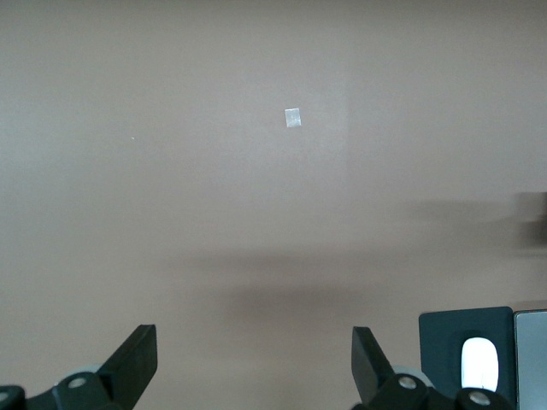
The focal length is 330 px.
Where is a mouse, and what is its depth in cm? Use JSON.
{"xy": [479, 354], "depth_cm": 56.1}
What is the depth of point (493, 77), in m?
0.54
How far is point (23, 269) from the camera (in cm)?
60.5
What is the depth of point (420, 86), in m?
0.55
